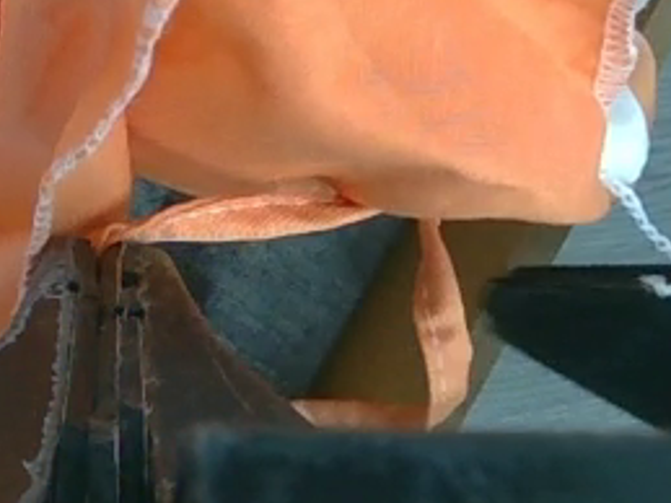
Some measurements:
1. Tell me how far it is between pixel (x=125, y=421) and pixel (x=273, y=364). Use millimeters. Just the number.
162
2. Please estimate how far pixel (x=198, y=369) lies from pixel (x=439, y=385). Use millimeters. Just the number.
135
3. Estimate the true distance between pixel (x=99, y=348) and pixel (x=99, y=55). Use millimeters. Just the number.
42
